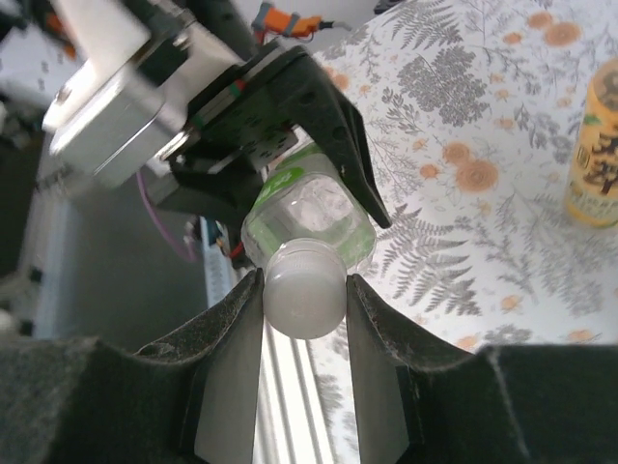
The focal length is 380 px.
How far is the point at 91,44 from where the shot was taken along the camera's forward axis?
0.111 m

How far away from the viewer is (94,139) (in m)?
0.123

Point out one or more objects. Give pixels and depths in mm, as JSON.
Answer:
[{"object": "whitish bottle cap", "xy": [304, 288], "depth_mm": 138}, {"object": "amber bottle", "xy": [599, 155], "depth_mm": 276}]

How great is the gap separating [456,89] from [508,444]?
21.56 inches

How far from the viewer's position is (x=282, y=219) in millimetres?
177

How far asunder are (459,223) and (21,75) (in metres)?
0.480

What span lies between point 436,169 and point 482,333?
0.667 ft

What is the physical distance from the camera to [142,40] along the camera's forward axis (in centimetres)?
11.2

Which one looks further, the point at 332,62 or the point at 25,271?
the point at 25,271

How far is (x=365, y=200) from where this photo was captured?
22.1 centimetres

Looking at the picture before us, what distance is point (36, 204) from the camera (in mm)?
879

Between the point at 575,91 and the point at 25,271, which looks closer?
the point at 575,91

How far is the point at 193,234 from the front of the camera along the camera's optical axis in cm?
60.4

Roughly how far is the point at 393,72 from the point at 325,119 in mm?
451

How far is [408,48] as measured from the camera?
578 mm

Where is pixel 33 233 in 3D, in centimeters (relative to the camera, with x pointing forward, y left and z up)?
(83.0, 61.3, -0.6)

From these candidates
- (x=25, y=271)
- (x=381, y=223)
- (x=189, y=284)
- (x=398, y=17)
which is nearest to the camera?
(x=381, y=223)

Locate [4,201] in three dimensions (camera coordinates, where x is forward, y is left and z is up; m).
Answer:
(0.960, 0.783, 0.074)
